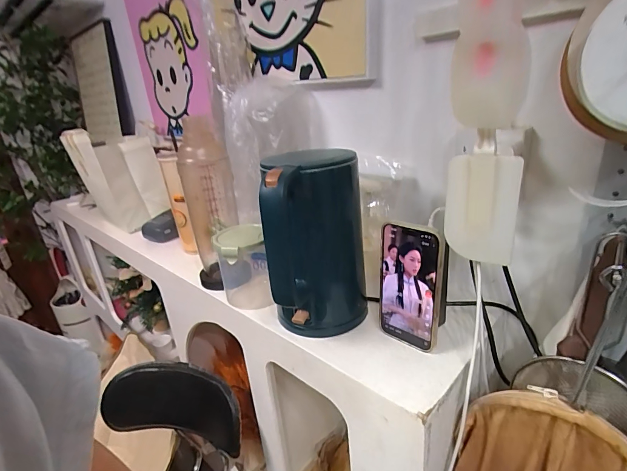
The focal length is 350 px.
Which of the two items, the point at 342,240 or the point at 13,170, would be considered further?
the point at 13,170

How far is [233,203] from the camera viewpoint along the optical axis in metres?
0.71

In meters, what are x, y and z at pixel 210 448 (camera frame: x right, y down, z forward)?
(-0.256, 0.528, 0.878)

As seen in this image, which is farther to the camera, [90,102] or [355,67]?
[90,102]

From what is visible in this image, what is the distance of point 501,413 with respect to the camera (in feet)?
1.34

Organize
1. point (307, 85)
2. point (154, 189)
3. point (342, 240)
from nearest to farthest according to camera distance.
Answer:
point (342, 240) → point (307, 85) → point (154, 189)

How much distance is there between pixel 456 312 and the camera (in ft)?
1.73

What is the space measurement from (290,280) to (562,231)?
353mm

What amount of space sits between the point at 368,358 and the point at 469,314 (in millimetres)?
179

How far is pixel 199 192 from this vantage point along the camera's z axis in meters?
0.61

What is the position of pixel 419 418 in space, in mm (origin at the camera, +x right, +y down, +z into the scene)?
(110, 190, 368)

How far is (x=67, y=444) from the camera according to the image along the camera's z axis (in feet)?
0.64

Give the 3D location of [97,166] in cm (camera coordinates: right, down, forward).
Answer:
(-57.9, -18.4, 94.9)

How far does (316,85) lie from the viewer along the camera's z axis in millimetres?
616

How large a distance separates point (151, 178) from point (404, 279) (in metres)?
0.86

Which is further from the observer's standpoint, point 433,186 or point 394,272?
point 433,186

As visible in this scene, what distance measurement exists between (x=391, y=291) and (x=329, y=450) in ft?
1.78

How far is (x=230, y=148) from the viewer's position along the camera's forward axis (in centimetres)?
66.3

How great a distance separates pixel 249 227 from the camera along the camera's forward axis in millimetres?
609

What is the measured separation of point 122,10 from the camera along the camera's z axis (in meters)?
1.10

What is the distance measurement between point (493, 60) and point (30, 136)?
2.23 m

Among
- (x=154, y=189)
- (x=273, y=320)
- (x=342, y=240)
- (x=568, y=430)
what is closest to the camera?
(x=568, y=430)

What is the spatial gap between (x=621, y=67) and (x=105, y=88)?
1499mm
